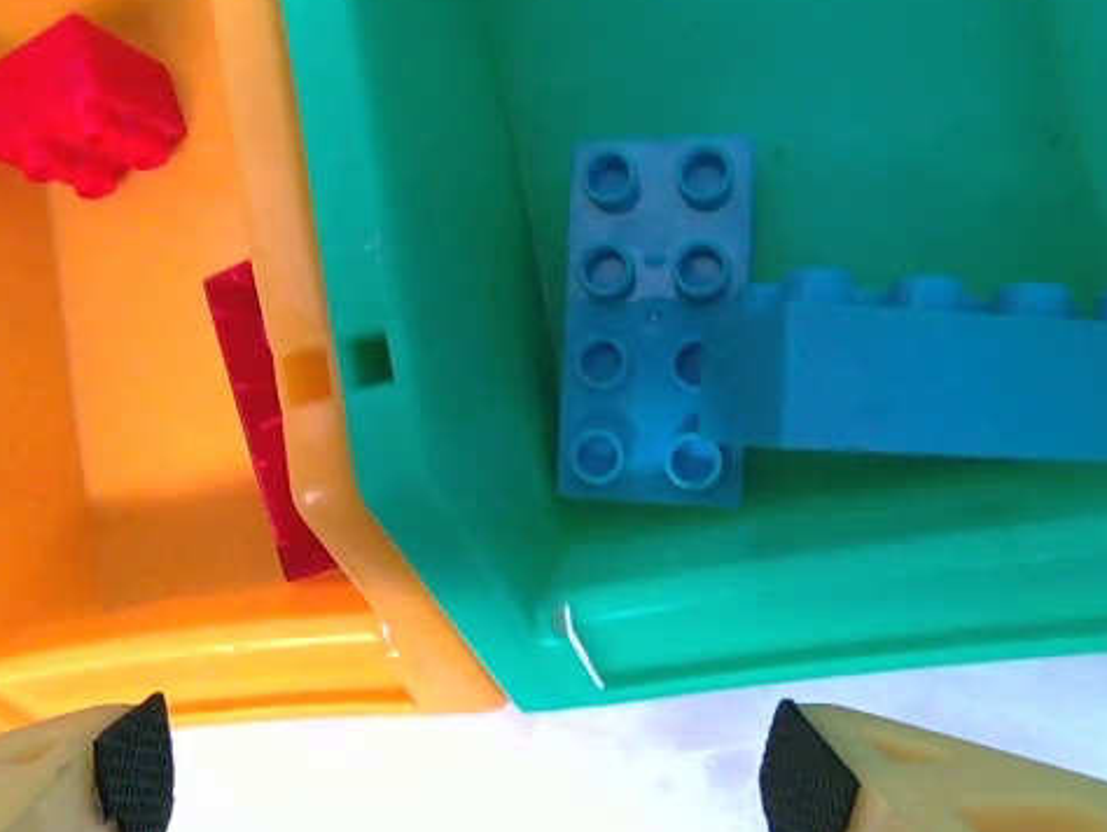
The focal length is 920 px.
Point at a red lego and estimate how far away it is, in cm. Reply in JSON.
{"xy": [75, 108], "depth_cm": 19.0}
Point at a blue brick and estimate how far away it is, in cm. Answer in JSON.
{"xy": [662, 209], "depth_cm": 16.1}
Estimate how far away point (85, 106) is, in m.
0.190
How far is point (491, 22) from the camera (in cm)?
19.1
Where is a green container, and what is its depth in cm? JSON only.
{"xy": [949, 26], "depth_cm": 16.3}
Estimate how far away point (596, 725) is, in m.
0.184
